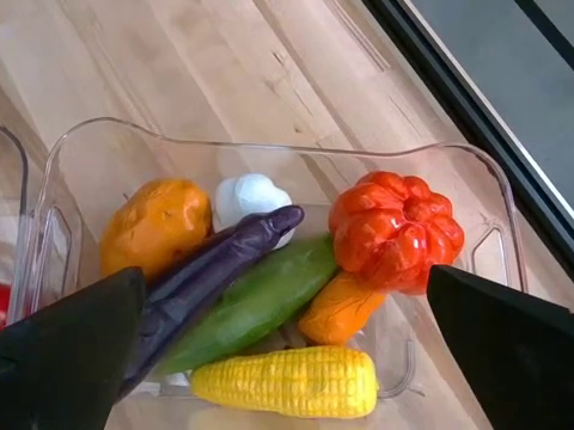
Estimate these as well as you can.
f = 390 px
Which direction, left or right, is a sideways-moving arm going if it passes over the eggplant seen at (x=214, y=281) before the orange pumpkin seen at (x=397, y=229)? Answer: right
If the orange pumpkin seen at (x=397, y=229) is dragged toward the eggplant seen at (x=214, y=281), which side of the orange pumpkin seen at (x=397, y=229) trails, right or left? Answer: right
